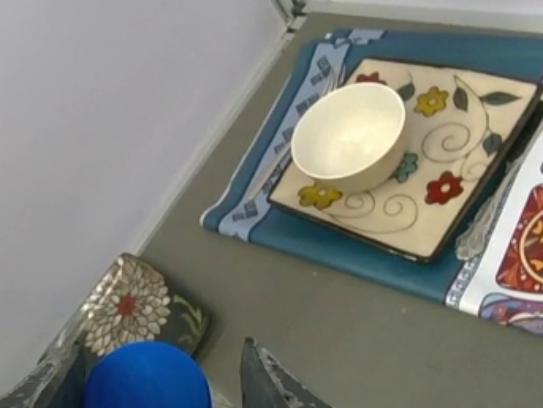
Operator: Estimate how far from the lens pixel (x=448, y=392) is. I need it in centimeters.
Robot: 53.1 cm, roughly.
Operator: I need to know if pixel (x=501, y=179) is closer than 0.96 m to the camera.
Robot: yes
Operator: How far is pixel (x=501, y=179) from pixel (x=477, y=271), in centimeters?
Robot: About 9.8 cm, straight-line.
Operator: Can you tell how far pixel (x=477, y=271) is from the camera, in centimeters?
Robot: Around 57.6 cm.
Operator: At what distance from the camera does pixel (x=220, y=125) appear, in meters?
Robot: It's 0.867 m away.
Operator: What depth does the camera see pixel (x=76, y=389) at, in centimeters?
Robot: 12.3 cm.
